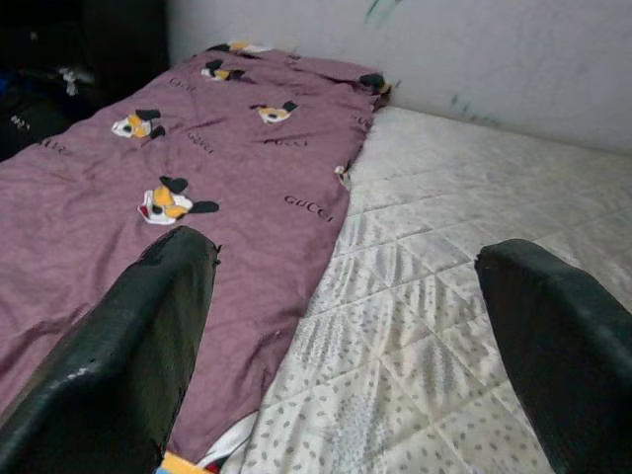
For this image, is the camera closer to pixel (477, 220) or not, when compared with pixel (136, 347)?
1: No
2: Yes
1: No
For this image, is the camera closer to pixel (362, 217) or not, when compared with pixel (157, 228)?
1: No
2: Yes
1: No
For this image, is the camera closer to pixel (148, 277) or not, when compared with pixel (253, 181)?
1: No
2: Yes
2: Yes
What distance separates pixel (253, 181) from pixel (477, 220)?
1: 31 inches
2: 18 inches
2: 18 inches
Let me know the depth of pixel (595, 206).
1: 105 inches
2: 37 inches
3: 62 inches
2: 37 inches
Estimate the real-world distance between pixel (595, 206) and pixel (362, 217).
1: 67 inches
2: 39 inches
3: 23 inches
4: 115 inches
3: 23 inches
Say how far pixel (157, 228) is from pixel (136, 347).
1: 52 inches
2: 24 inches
2: 24 inches
